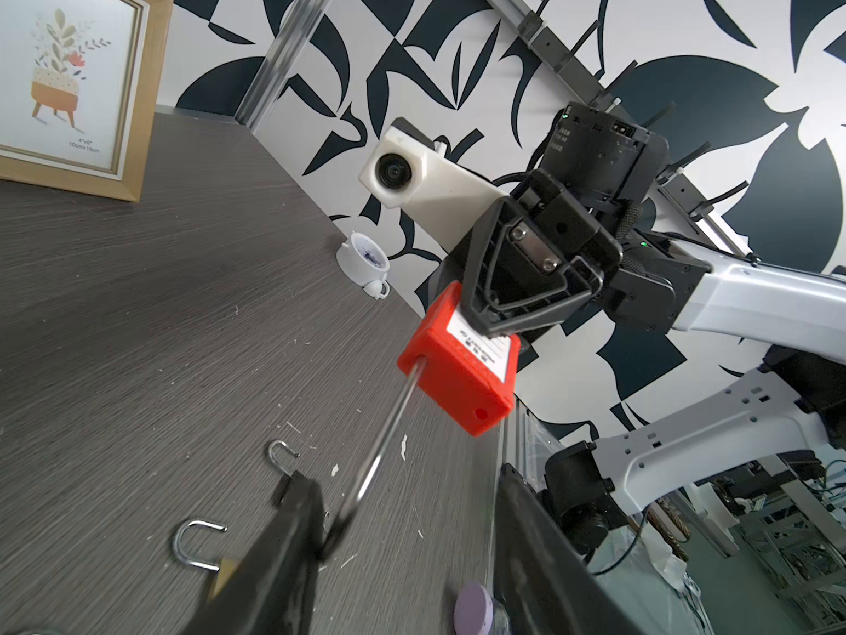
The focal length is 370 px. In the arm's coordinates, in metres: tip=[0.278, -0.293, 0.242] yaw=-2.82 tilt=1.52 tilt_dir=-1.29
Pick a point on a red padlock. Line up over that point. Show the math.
Red padlock: pixel (458, 369)
Where the gripper would land: below the picture
Offset right in the picture ≈ 0.008 m
Offset up in the picture ≈ 0.035 m
Picture right, in the arm's axes = (cos(yaw), sin(yaw)) = (cos(-2.82), sin(-2.82)) = (-0.949, -0.316)
Picture up, in the arm's axes = (-sin(yaw), cos(yaw)) = (0.316, -0.949)
Move = offset right × picture right + offset up × picture up = 0.008 × (-0.949, -0.316) + 0.035 × (0.316, -0.949) = (0.003, -0.036) m
Goal = tip + move = (0.278, -0.293) + (0.003, -0.036) = (0.281, -0.329) m
Distance to move = √(0.003² + (-0.036)²) = 0.036 m
Lined up already (within 0.02 m)? 0.036 ≥ 0.02, so no
